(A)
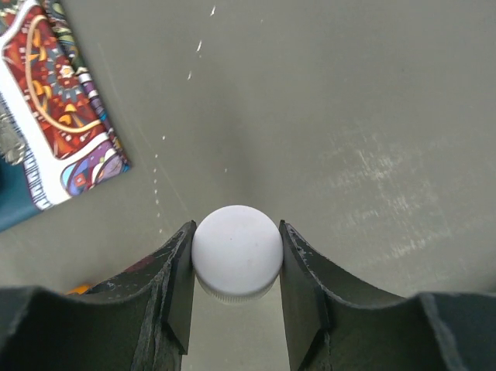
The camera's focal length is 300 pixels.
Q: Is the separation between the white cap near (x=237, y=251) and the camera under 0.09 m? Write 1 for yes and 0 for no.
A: 0
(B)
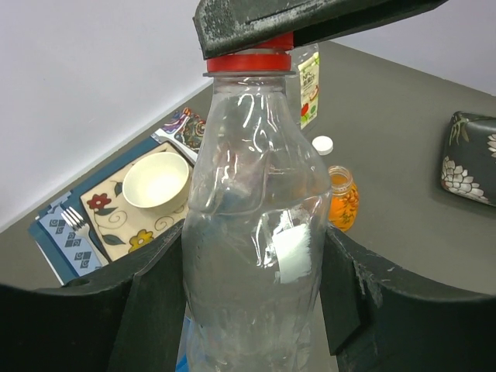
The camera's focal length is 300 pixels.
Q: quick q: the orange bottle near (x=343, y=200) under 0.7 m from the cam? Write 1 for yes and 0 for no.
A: 1
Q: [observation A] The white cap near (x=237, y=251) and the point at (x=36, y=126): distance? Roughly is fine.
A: 0.23 m
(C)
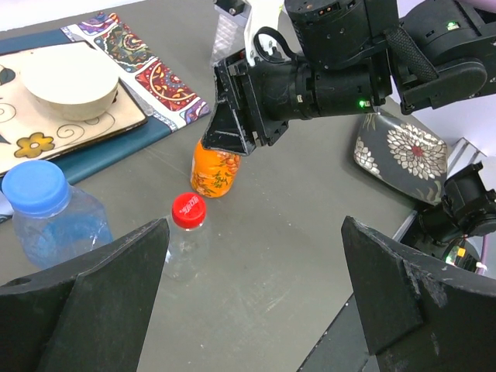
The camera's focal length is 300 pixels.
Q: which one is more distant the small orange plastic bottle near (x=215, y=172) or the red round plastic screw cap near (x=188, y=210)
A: The small orange plastic bottle
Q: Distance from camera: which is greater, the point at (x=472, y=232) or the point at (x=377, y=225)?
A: The point at (x=377, y=225)
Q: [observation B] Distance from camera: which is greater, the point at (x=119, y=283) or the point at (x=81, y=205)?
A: The point at (x=81, y=205)
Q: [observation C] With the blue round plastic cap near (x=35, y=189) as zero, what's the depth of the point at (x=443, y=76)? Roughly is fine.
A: 0.04 m
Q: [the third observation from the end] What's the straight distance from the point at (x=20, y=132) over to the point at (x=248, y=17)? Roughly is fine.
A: 0.21 m
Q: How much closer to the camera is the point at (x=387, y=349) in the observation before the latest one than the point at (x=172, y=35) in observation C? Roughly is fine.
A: 0.55 m
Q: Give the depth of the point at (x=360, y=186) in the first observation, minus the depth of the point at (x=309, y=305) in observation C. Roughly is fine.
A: -0.19 m
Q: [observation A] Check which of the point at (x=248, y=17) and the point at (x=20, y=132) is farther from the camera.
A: The point at (x=20, y=132)
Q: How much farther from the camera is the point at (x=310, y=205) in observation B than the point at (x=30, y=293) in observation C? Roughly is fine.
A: 0.05 m
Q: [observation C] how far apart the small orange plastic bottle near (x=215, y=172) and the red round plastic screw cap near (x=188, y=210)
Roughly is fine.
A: 0.15 m
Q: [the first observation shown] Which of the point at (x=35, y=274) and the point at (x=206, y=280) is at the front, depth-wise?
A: The point at (x=206, y=280)
